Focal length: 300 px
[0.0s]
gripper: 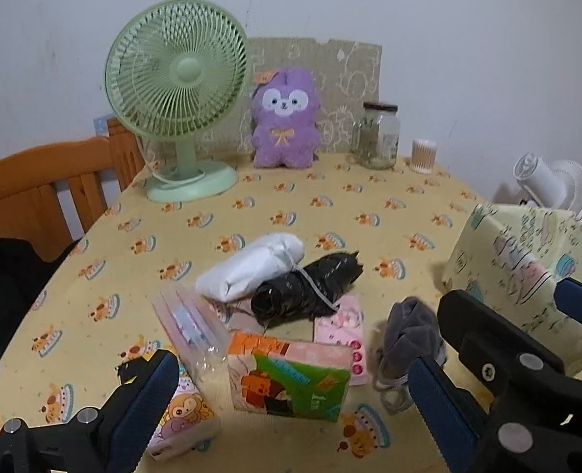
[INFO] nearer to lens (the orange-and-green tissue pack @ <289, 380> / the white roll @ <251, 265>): The orange-and-green tissue pack
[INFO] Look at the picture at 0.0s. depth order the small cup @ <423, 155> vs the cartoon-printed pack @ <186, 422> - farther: The small cup
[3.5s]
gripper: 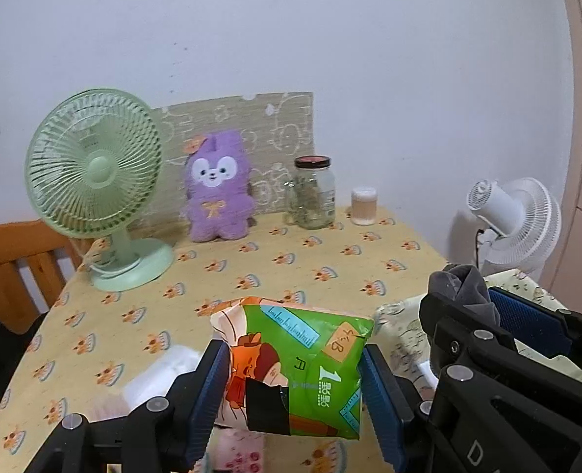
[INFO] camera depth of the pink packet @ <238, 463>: 19cm
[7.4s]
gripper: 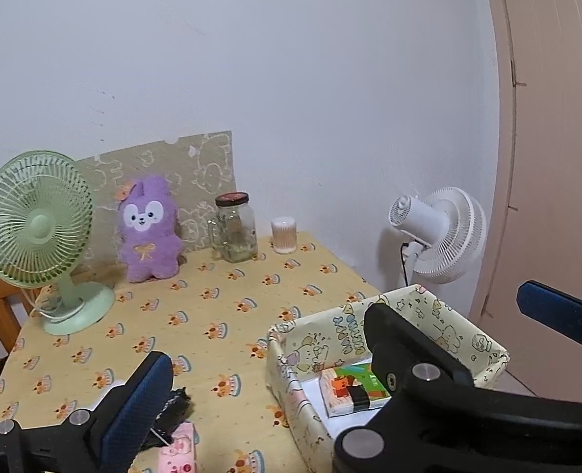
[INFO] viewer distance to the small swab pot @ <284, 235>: 67cm
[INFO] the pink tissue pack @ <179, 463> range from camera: 22cm
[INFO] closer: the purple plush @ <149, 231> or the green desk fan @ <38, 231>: The green desk fan
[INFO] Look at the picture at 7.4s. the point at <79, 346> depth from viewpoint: 39cm
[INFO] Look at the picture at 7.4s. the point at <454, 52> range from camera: 80cm
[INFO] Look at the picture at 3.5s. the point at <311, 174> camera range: 57cm
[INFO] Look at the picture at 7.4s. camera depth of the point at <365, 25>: 69cm
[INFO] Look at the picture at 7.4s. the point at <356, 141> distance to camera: 80cm
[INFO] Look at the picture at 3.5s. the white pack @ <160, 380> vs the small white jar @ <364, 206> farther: The small white jar
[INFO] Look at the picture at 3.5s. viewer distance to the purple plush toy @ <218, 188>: 56cm
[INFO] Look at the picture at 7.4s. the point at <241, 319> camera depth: 46cm
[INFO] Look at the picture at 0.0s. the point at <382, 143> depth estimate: 58cm
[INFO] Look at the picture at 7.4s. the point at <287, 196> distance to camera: 78cm
